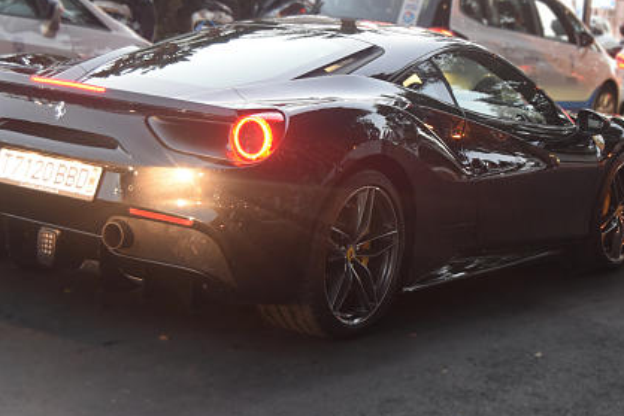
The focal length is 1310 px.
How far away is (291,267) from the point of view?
484 centimetres

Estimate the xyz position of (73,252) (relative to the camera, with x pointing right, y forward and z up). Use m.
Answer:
(-0.89, 4.92, -0.17)

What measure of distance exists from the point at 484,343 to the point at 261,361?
1.03 meters

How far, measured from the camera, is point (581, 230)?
22.2ft

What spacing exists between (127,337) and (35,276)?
3.37 ft

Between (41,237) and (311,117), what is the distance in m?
1.12

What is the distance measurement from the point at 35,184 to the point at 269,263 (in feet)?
3.13

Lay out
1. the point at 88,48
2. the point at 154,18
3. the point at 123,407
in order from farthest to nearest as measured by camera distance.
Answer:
the point at 154,18
the point at 88,48
the point at 123,407

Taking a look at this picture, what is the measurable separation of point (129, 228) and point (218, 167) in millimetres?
409

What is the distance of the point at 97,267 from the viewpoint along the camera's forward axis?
16.7 ft

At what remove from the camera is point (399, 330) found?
5.56m

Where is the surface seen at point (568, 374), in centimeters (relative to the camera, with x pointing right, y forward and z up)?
(98, 503, -64)

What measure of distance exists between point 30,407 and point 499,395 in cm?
164

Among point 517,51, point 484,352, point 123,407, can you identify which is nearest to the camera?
point 123,407

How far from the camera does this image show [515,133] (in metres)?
6.15

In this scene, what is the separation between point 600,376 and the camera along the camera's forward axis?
5.05 m

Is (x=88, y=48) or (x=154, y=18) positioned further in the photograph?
(x=154, y=18)

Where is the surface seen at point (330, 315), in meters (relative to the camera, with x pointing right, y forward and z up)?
(0.07, 5.10, -0.42)

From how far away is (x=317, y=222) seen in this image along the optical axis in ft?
16.0

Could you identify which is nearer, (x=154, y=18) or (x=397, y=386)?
(x=397, y=386)

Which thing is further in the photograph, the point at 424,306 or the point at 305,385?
the point at 424,306

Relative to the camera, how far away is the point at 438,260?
18.4ft

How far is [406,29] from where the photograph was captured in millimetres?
6359
